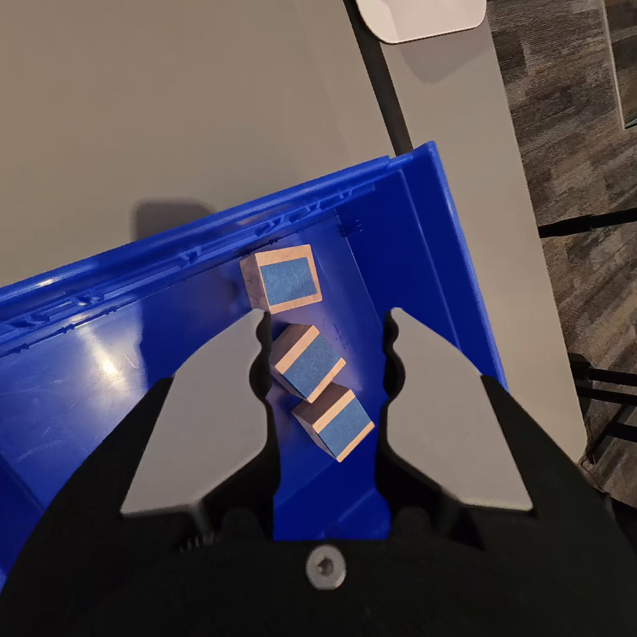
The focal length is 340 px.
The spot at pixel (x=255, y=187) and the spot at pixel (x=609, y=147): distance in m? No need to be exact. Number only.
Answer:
2.5
